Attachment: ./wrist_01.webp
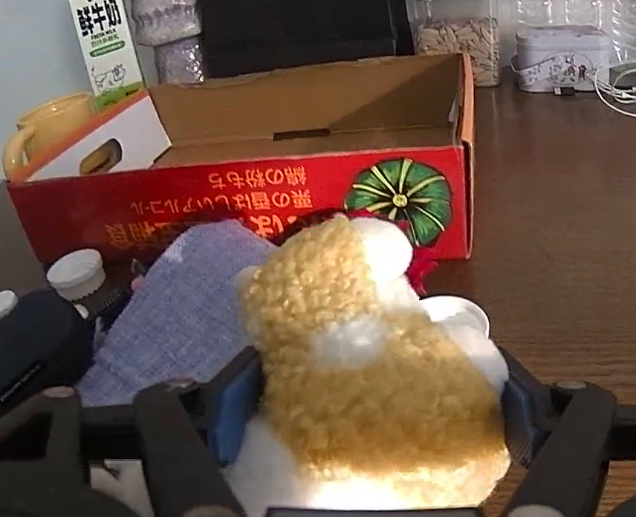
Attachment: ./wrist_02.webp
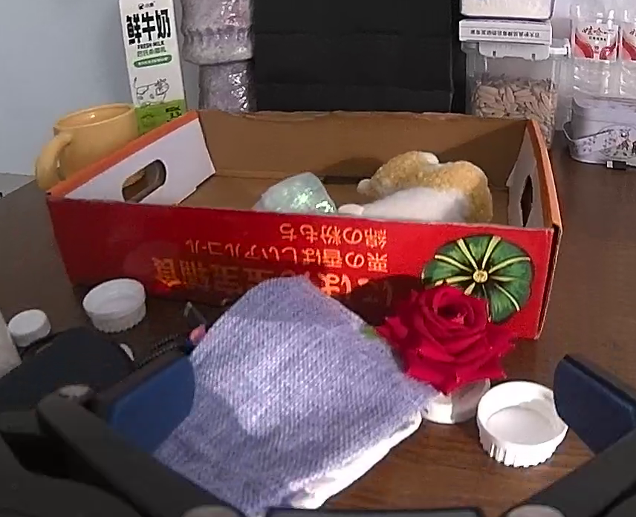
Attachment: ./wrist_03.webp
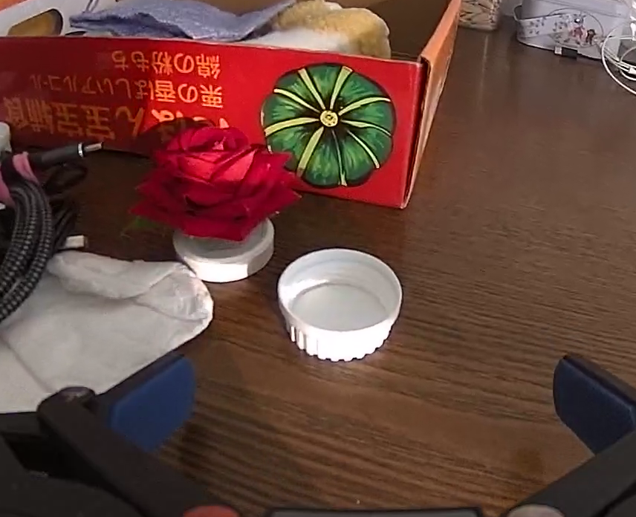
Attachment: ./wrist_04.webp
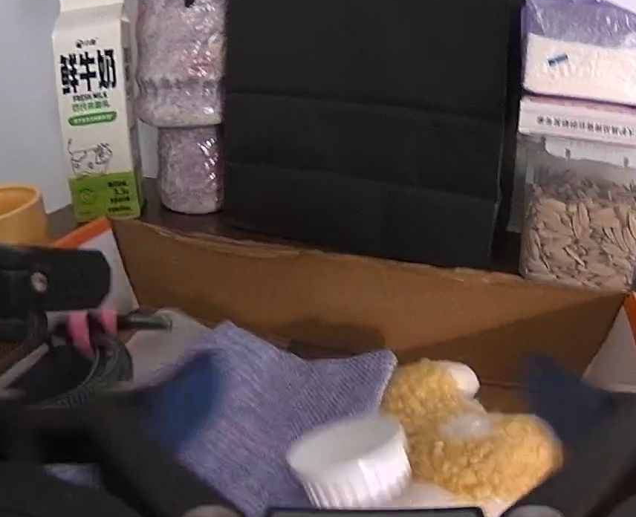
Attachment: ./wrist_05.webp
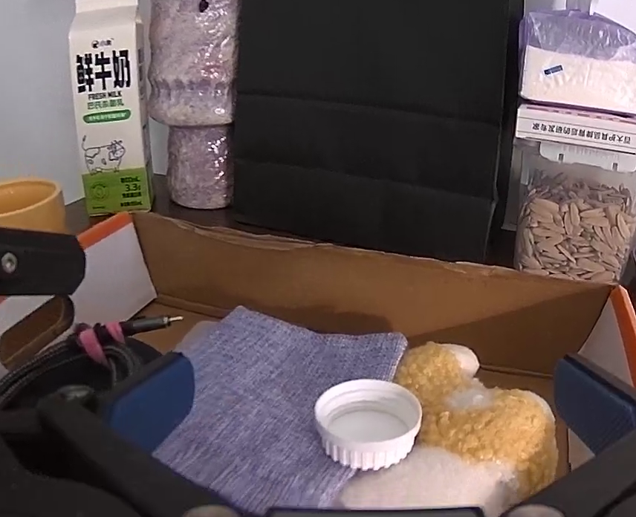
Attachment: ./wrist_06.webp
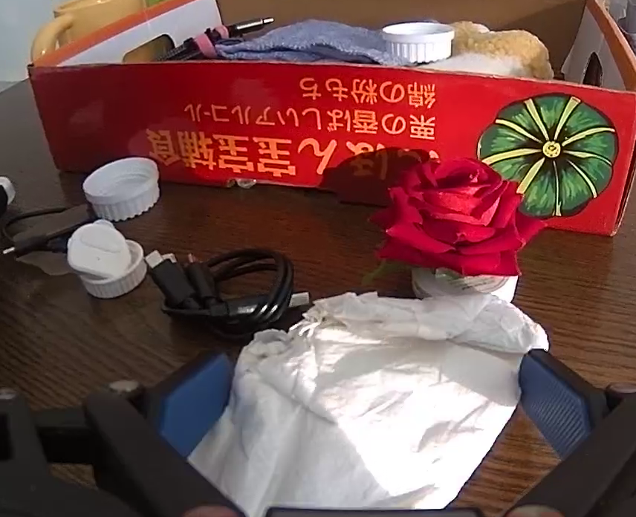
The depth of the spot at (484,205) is 18.0cm.
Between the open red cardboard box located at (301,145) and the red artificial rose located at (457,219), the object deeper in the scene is the open red cardboard box.
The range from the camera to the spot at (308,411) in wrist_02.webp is 21.9cm.
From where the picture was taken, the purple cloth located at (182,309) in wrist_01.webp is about 24.8cm away.
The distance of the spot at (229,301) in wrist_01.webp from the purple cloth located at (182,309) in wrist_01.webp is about 2.2cm.
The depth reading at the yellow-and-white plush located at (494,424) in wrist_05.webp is 20.3cm.
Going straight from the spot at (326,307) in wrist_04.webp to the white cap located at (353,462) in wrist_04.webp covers 15.4cm.
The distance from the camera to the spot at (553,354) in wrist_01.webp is 23.3cm.
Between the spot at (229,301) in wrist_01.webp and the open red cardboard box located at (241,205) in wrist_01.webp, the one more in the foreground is the spot at (229,301) in wrist_01.webp.
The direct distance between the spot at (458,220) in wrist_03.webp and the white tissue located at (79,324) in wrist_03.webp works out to 16.6cm.
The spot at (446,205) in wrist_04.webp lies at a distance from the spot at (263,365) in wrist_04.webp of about 23.8cm.
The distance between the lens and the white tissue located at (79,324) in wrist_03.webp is 17.8cm.
